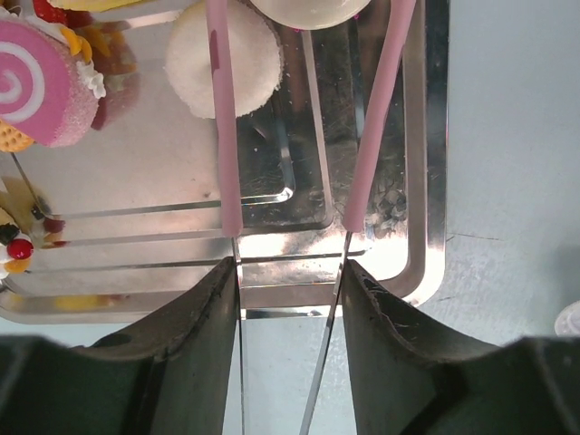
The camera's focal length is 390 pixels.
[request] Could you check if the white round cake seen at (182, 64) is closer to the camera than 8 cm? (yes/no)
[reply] No
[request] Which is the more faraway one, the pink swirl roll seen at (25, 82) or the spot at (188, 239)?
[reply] It's the spot at (188, 239).
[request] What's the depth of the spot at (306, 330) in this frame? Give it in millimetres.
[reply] That's 293 mm.
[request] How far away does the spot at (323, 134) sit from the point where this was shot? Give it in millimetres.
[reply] The spot at (323, 134) sits about 218 mm away.
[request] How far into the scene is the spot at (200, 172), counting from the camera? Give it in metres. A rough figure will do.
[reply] That's 0.24 m.
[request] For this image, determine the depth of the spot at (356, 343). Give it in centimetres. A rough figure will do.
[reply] About 10 cm from the camera.
